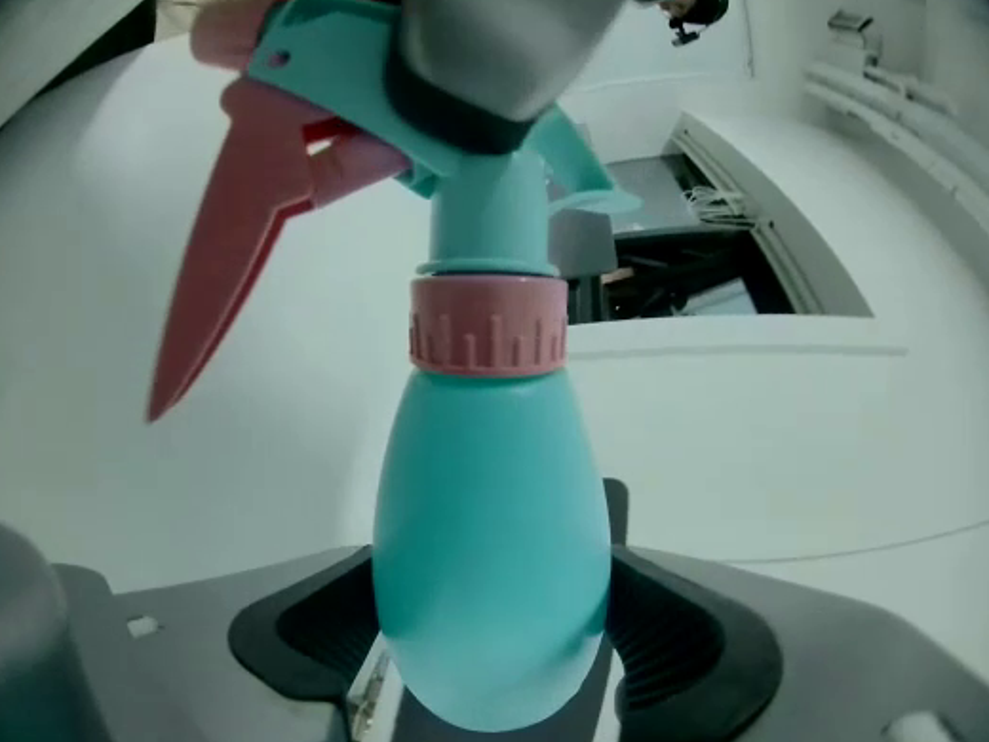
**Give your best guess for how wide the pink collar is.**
0.9 in

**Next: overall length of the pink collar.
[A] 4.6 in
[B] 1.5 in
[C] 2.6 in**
[B]

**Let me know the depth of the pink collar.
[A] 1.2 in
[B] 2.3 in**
[B]

